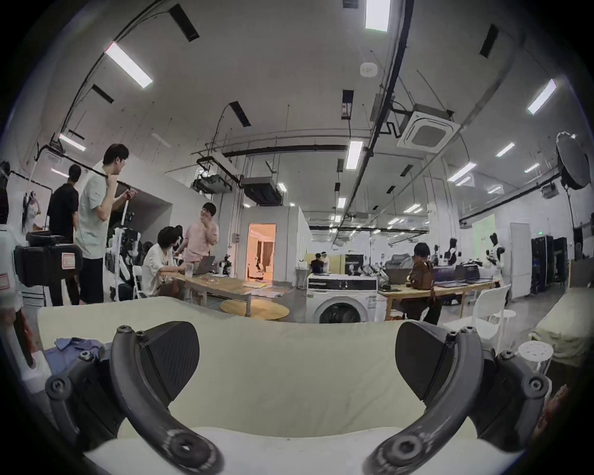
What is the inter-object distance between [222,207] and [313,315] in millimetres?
5926

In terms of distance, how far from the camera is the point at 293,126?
16.188ft

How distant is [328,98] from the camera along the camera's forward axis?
3.737 meters

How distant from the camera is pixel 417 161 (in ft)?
18.333

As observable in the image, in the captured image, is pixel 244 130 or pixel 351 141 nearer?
pixel 351 141

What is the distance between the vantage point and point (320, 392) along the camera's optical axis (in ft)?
1.252

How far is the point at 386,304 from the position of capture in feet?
4.313

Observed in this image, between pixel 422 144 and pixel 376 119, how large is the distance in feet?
3.440

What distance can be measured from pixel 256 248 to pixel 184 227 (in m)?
2.811

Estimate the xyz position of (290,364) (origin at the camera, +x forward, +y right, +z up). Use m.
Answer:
(0.552, -0.024, -0.476)

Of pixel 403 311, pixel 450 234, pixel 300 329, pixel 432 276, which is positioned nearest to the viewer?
pixel 300 329

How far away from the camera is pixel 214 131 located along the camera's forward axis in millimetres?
5043

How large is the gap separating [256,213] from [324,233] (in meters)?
3.169

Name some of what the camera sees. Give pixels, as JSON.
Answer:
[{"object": "crumpled blue shirt", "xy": [73, 348]}, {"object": "white chair", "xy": [488, 309]}]

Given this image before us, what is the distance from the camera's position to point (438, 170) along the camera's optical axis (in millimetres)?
4961

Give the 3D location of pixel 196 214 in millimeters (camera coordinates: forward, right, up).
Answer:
(5309, -3392, 781)

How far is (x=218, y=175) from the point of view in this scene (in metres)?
5.169
